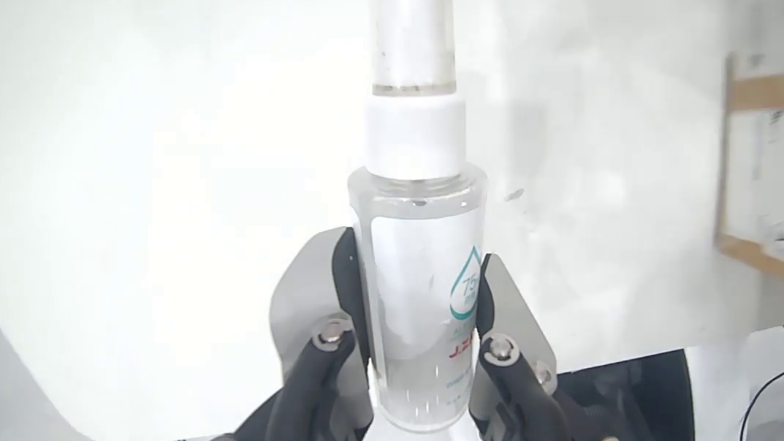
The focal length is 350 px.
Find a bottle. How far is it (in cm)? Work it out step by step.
Pixel: (415, 197)
Edges: (349, 186), (485, 195)
Span in pixels = sqrt((485 - 349)**2 + (195 - 186)**2) = 136 px
True span ~ 3.9 cm
Distance from the camera = focal length * true span / span in pixels = 350 * 3.9 / 136 = 10.0 cm
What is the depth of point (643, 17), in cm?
18.7
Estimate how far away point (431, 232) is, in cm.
9.6
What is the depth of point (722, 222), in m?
0.22
